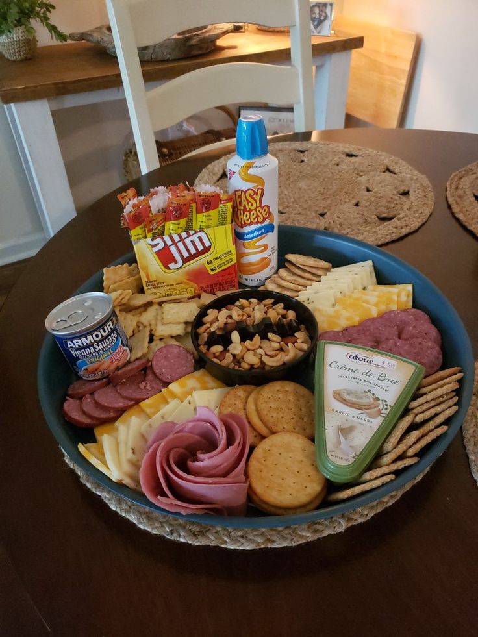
Operator: Before I do anything, I need to know how wide the black ceramic bowl at (258, 374) is. Answer in centimetres. Leave out the unit.
Robot: 13.6
Operator: Before I do anything, I need to know how wide the easy cheese can at (254, 202) is. Answer in centimetres. Leave out the unit.
Robot: 5.5
Operator: The slim jim package at (182, 240) — depth? Answer in centimetres. Leave out the unit.
Robot: 77.5
Operator: Length of the second woven placemat at (343, 190)? Answer in centimetres. Leave out the unit.
Robot: 35.1
Operator: What's the physical length of the easy cheese can at (254, 202)? Answer in centimetres. Leave out the unit.
Robot: 20.6
Operator: Between the easy cheese can at (254, 202) and the woven jute placemat at (236, 535), what's closest to the camera?
Robot: woven jute placemat
Operator: What depth does the camera see the second woven placemat at (343, 190) at? Answer in centimetres. Leave out the unit.
Robot: 100.1
